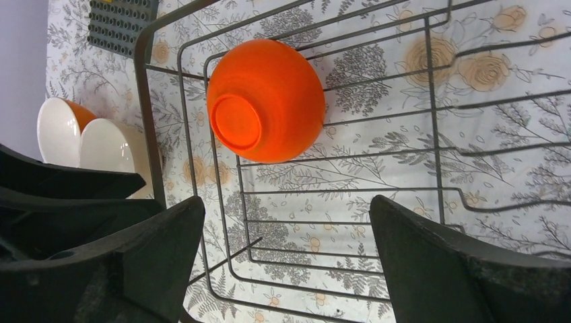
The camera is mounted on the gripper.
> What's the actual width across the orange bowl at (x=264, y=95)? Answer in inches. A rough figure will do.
4 in
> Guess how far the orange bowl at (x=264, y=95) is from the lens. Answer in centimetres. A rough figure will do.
22 cm
